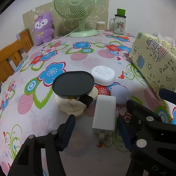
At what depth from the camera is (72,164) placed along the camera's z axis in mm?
80

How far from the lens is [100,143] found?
0.325 ft

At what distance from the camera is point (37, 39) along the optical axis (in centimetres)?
36.8

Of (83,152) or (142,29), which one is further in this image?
(142,29)

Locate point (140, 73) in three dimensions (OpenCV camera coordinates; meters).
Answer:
(0.136, -0.042, 0.187)

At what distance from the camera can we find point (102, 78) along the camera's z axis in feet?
0.499

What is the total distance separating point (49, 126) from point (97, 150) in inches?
3.35

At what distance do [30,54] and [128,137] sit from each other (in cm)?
47.6

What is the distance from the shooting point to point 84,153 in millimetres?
91

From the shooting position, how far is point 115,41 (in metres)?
0.324

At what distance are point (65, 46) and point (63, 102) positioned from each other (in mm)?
268

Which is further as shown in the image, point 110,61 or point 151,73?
point 110,61

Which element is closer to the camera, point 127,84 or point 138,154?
point 138,154

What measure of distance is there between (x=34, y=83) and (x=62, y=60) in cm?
10.7

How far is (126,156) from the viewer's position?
8.0 centimetres

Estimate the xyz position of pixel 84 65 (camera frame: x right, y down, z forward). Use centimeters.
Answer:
(-0.9, -5.7, 21.0)

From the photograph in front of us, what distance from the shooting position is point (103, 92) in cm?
15.5
